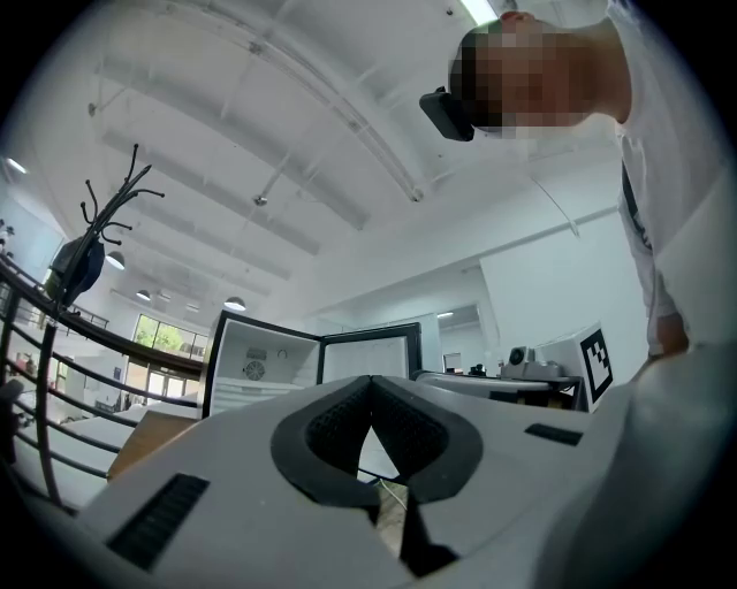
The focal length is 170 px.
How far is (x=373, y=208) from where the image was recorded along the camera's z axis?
354.6cm

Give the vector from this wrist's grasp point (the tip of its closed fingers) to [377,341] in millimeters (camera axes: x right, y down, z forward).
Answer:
(25, 143, 596)

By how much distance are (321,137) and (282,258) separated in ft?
11.328

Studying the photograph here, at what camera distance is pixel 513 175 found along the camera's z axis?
1.930 meters

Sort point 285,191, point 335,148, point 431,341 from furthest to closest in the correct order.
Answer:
point 431,341 > point 285,191 > point 335,148

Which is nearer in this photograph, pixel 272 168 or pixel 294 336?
pixel 294 336

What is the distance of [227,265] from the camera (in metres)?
4.662

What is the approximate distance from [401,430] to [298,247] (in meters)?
4.820

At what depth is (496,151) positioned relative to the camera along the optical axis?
2.009 meters

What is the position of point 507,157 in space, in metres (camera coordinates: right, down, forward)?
(2.345, -2.336, 2.016)

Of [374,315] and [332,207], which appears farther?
[374,315]

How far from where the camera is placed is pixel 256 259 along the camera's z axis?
461.3 centimetres

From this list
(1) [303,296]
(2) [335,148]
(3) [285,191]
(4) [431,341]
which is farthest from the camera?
(1) [303,296]

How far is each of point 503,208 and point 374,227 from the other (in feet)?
8.135

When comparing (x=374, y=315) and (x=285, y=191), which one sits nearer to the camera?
(x=285, y=191)

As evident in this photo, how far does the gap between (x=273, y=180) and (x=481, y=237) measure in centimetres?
357.9

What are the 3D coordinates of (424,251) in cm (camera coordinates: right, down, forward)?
(89.5, -69.6, 270.7)

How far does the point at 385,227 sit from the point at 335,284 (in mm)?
1679

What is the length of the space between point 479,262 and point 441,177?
187.6 cm

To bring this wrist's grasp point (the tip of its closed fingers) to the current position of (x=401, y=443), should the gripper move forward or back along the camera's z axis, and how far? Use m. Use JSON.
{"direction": "back", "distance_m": 0.037}

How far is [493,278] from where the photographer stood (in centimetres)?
200.2

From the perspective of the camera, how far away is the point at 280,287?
5.635 m

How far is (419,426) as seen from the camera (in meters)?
0.064

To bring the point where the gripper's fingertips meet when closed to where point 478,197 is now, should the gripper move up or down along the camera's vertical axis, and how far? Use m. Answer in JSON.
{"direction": "up", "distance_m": 1.586}

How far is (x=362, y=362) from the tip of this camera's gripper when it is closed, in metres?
0.650

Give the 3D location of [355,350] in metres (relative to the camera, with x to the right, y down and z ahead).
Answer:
(-0.062, 0.251, 0.750)

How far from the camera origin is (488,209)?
2116 mm
